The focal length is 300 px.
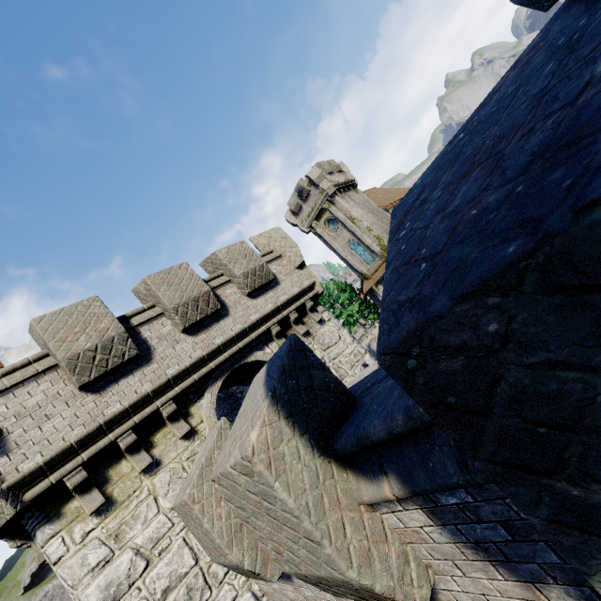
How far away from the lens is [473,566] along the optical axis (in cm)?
213

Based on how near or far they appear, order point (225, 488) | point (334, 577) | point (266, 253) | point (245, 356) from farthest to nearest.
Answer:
point (266, 253)
point (245, 356)
point (225, 488)
point (334, 577)

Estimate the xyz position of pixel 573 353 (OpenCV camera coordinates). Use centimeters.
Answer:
(72, 14, 79)

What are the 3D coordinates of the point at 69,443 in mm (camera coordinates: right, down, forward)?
(-4514, 2792, 5859)

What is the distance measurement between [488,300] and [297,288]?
1052cm

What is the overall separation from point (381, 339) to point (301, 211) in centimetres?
3836

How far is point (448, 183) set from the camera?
144 centimetres

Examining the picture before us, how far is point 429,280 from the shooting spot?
1.13 metres

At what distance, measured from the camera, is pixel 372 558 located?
2.31m

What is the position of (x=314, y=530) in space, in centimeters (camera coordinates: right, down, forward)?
(10, 173, 226)

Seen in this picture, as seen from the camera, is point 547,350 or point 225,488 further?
point 225,488

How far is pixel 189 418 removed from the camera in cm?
756

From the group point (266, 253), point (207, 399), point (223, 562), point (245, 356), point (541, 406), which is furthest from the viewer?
point (266, 253)

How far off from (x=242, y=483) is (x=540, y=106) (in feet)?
10.3

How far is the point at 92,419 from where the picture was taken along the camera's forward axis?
6.30m

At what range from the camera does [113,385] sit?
6824 millimetres

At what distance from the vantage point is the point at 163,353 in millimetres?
7742

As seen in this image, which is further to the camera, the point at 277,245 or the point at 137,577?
the point at 277,245

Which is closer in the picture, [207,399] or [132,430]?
[132,430]

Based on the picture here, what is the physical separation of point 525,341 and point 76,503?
799cm

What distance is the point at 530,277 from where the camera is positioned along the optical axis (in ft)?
2.55

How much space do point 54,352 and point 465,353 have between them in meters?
7.80

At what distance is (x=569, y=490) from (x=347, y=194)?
38.4 metres
